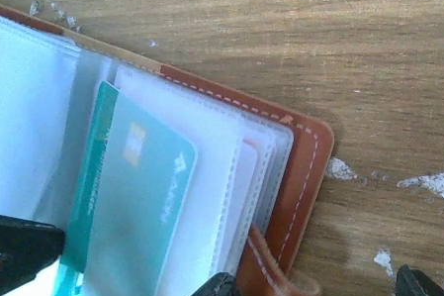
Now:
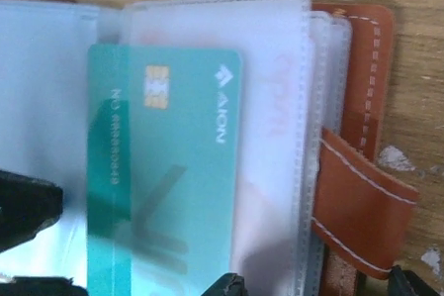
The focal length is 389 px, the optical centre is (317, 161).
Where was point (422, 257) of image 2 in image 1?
[375, 259]
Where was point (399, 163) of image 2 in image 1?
[342, 173]
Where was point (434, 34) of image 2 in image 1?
[359, 51]
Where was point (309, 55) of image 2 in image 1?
moved
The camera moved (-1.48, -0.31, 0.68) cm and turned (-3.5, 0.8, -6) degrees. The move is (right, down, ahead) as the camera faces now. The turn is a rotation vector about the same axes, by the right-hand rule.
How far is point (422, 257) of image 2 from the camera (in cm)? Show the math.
Same point in image 1: (375, 259)
Lens distortion: small
Without the rotation = (375, 259) rotated by (3.5, -0.8, 6) degrees = (360, 239)
Parallax in x = 360 - 422 = -62 px
Pixels from centre = 360 - 317 = 43 px
Depth = (focal length * move right - pixels from centre * move ahead) / parallax = (389 * (-1.48) - 43 * 0.68) / (-62) = (-575.72 - 29.24) / (-62) = -604.96 / (-62) = 9.8 cm
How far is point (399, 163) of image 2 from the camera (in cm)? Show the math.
Same point in image 1: (342, 173)
Lens distortion: small
Without the rotation = (342, 173) rotated by (3.5, -0.8, 6) degrees = (336, 152)
Parallax in x = 336 - 399 = -63 px
Pixels from centre = 336 - 317 = 19 px
Depth = (focal length * move right - pixels from centre * move ahead) / parallax = (389 * (-1.48) - 19 * 0.68) / (-63) = (-575.72 - 12.92) / (-63) = -588.64 / (-63) = 9.3 cm
